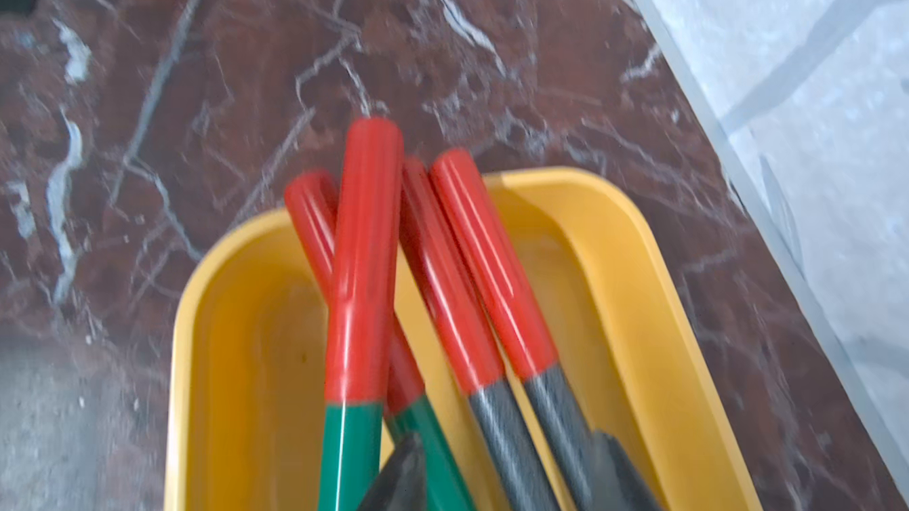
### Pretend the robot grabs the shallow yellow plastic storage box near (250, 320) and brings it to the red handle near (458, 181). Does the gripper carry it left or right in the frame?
right

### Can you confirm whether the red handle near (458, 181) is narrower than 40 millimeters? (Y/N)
Y

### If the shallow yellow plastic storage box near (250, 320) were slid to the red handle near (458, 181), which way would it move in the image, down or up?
up

